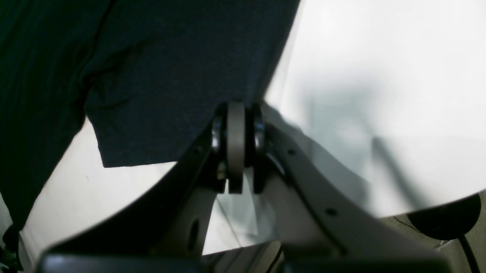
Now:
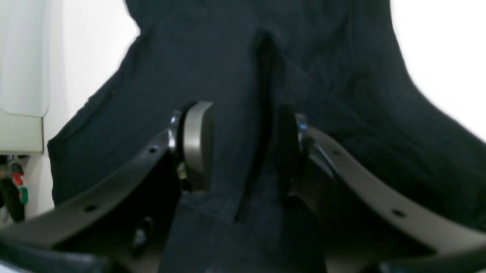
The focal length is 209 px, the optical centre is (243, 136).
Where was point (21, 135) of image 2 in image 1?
out of view
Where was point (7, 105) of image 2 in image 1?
out of view
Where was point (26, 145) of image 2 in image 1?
out of view
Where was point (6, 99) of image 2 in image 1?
out of view
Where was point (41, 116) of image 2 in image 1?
out of view
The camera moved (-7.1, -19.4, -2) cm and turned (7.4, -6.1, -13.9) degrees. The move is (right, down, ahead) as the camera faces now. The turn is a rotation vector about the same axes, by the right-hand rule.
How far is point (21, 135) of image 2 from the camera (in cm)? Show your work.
Match in image 1: out of view, so can't triangulate
Depth ≈ 51.9 cm
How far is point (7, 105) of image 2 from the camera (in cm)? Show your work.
Match in image 1: out of view, so can't triangulate
Depth ≈ 50.8 cm
